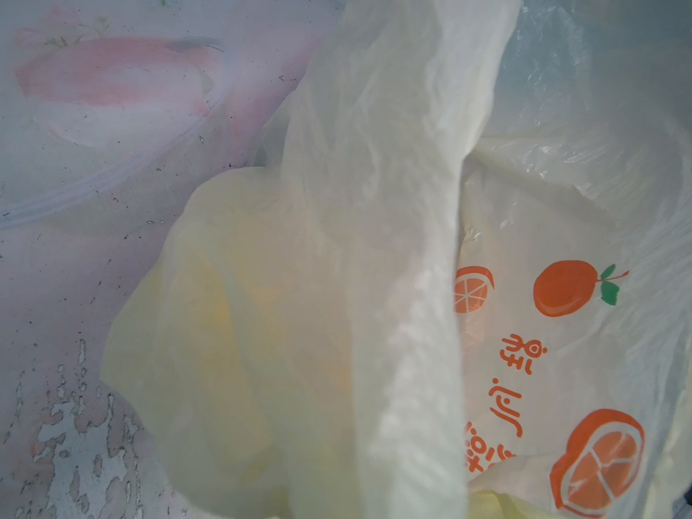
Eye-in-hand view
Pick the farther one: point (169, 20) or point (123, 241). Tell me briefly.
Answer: Point (169, 20).
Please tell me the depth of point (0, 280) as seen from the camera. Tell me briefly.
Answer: Looks like 21.8 cm.
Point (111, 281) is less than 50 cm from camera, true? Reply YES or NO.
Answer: YES
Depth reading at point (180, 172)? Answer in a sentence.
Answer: It's roughly 27.0 cm from the lens.
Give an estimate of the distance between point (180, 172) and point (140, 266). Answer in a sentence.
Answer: My estimate is 8.6 cm.
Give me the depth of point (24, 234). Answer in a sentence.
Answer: That's 23.0 cm.
